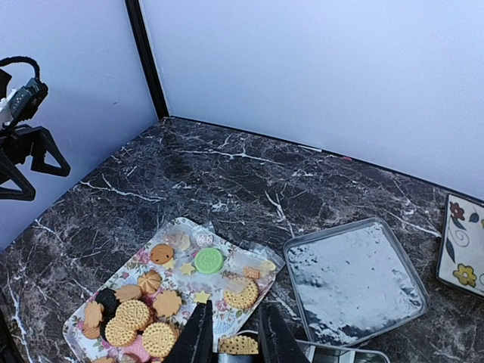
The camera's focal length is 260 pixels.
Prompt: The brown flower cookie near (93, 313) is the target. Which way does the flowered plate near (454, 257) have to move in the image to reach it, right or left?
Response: left

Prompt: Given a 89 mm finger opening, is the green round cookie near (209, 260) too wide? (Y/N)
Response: N.

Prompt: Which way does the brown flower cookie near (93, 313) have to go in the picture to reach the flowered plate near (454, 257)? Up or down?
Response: up

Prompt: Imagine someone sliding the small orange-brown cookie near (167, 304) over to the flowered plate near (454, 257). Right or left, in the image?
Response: right

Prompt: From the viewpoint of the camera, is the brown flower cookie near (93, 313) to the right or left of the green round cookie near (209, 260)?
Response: left

